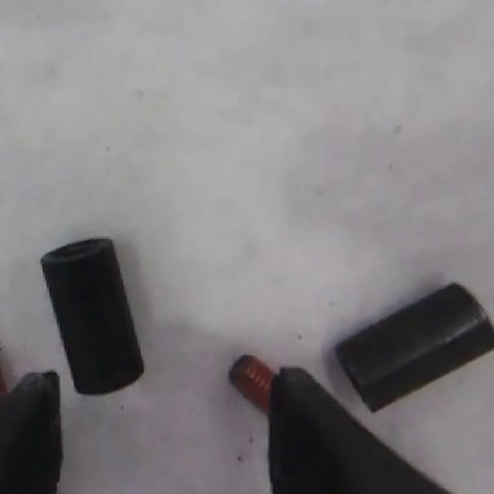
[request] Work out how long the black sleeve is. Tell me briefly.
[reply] Judging from the image, the black sleeve is about 3.8 cm long.
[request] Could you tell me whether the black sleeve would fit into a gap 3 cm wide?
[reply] Yes.
